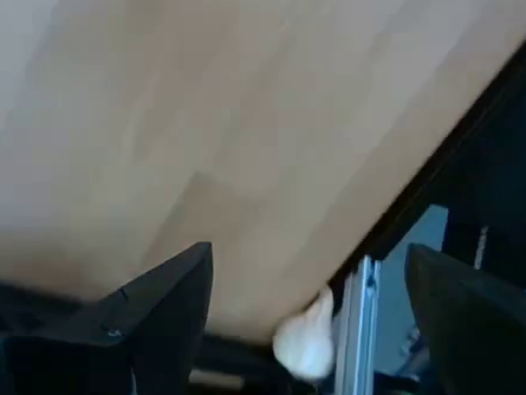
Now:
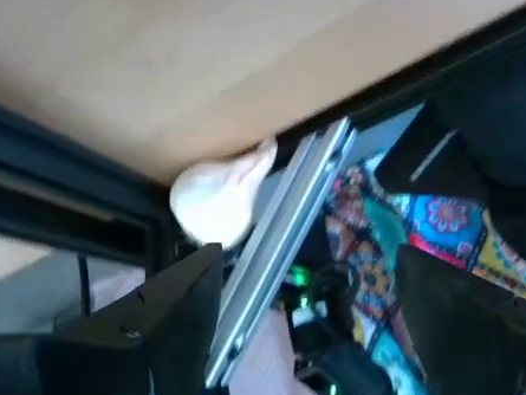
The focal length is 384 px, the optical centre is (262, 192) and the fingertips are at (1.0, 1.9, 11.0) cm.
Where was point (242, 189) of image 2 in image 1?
[318, 327]
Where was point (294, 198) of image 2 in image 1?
[355, 320]
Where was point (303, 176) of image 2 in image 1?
[355, 305]
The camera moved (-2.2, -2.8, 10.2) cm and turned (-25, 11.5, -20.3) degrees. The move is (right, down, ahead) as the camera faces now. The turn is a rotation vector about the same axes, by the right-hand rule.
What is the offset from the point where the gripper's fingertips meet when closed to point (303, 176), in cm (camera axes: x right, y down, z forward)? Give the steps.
Same point in image 1: (355, 305)
Lens distortion: small
With the camera's turn undone = (355, 305) rotated by (25, -11.5, 20.3) degrees = (261, 147)
Disparity in x = 261 - 303 = -42 px
Pixels from centre = 261 - 262 = -1 px
Depth = (focal length · move right - pixels from centre · move ahead) / disparity = (384 · (-2.2) - (-1) · 10.2) / (-42) = (-844.8 - (-10.2)) / (-42) = -834.6 / (-42) = 19.9 cm
Right of the camera = (x - centre x) · depth / focal length = (303 - 262) · 19.9 / 384 = 2.1 cm
Down from the camera = (y - centre y) · depth / focal length = (176 - 192) · 19.9 / 384 = -0.8 cm
From the fingertips = (right, down, depth) - fingertips = (2.1, -0.8, 19.9) - (1.0, 1.9, 11.0) = (1.1, -2.7, 8.9) cm
Would closing now pinch that exact spot? no
